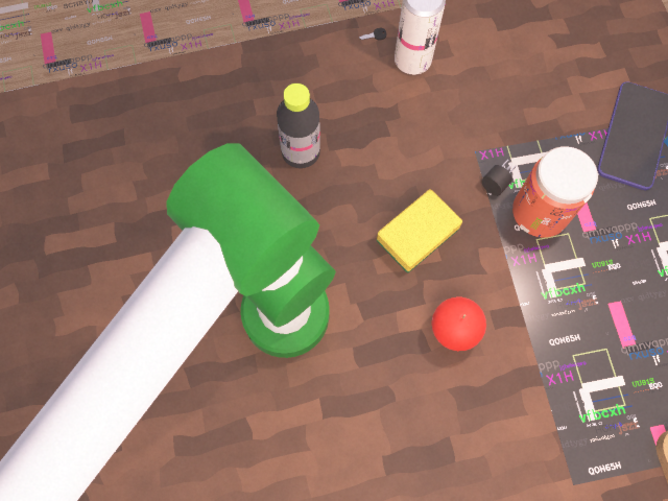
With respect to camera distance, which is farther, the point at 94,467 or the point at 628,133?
the point at 628,133

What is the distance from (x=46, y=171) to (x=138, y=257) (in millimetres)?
180

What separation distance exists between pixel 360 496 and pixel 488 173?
1.406 ft

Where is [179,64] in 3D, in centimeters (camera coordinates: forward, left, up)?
(101.4, 21.9, 26.3)

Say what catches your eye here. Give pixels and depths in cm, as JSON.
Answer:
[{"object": "jar", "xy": [554, 191], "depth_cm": 81.9}, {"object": "phone", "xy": [636, 136], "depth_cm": 97.1}, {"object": "can", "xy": [418, 34], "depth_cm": 92.2}, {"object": "plug", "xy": [497, 180], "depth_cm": 91.6}]

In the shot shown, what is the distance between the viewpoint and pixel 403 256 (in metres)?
0.89

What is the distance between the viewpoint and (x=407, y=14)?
2.947 ft

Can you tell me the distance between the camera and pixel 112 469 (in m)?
0.83

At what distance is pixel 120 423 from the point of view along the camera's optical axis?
1.703ft

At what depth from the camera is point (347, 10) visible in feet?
6.77

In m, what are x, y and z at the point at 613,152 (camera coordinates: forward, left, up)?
(0.962, -0.374, 0.131)

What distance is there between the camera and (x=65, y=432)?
50.6 cm

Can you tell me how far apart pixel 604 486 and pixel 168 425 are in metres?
0.51

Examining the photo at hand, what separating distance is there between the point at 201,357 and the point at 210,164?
0.40 metres

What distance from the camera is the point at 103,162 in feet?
3.15

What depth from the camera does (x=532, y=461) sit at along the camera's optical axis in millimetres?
833

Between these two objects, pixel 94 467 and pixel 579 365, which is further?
pixel 579 365
